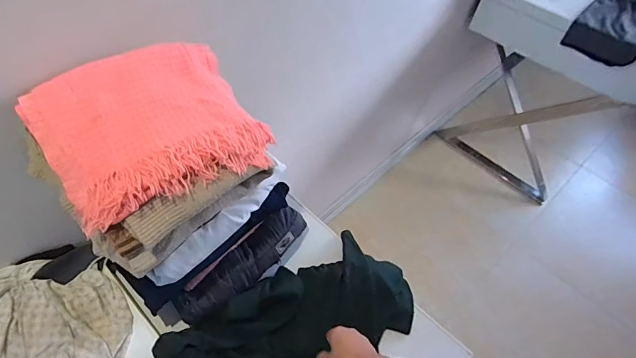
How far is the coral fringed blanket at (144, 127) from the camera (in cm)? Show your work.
Edge pixels: (47, 165), (232, 92)
Physical size ≈ 26.3 cm
Size in pixels = √((232 - 47)² + (165 - 92)²) = 199 px
Focal length ≈ 390 px
Depth = focal length · physical size / size in pixels = 390 · 26.3 / 199 = 51.5 cm
